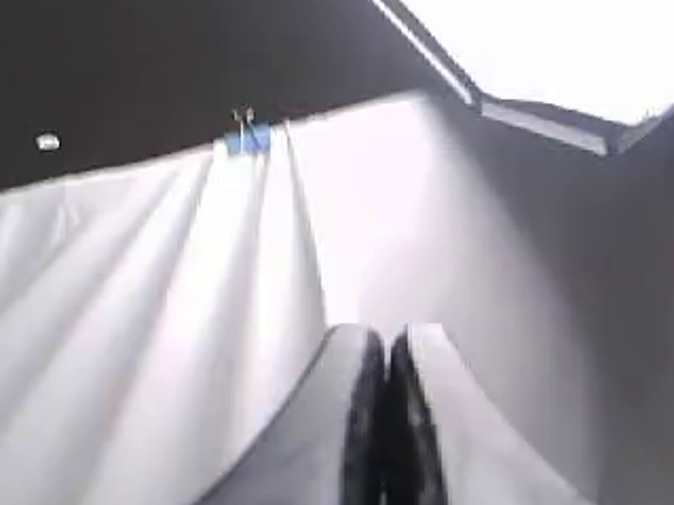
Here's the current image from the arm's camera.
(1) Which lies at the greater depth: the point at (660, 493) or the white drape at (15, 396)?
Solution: the white drape at (15, 396)
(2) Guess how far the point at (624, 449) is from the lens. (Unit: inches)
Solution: approximately 28.8 inches
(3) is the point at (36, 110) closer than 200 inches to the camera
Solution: yes
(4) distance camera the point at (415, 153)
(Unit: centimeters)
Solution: approximately 97.0 centimeters
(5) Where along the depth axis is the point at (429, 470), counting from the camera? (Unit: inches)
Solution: approximately 3.4 inches
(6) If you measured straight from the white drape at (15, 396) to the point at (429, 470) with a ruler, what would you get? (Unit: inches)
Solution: approximately 38.4 inches
